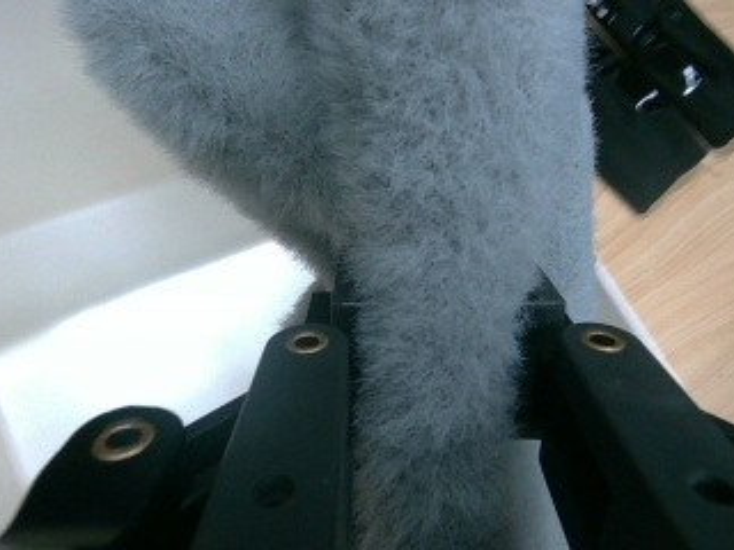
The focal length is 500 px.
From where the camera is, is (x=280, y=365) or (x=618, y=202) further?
(x=618, y=202)

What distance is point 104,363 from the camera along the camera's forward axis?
0.812 feet

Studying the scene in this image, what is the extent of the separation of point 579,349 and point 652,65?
0.41m

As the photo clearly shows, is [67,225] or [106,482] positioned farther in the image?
[67,225]

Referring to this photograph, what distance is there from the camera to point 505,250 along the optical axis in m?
0.08

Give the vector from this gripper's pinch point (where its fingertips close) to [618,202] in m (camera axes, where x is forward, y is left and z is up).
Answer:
(0.234, -0.164, 0.054)

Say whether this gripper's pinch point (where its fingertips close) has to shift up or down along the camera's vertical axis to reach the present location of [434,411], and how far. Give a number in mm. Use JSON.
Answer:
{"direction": "down", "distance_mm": 20}

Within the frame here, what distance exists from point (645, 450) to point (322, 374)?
0.04 meters

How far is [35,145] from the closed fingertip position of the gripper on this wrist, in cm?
21.9

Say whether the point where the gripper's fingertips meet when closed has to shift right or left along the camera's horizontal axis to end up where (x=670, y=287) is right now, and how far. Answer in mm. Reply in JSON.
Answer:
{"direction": "right", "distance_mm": 192}

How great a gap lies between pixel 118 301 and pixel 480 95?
233 millimetres

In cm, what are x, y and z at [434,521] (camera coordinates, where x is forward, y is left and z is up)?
(7.9, -1.1, -3.9)

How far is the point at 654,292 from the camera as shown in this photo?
32.5 centimetres

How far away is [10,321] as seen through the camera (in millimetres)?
246

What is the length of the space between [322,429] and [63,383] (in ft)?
0.76

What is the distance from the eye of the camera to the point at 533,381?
0.08m

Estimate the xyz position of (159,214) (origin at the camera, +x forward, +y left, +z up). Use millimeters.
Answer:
(279, 113, 33)

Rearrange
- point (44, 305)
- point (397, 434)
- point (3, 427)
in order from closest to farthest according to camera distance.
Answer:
point (397, 434)
point (3, 427)
point (44, 305)

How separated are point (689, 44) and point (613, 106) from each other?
114mm

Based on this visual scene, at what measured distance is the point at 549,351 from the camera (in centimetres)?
8.3

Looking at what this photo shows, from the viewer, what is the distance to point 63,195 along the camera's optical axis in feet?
0.86

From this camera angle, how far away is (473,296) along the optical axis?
82 mm

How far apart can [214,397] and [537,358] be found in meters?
0.20

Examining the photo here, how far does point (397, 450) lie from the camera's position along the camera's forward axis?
7.9 cm

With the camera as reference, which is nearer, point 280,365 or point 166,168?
point 280,365

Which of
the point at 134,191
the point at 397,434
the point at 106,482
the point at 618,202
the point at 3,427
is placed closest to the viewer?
the point at 106,482

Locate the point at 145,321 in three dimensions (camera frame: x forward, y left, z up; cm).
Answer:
(25.8, 11.2, -2.4)
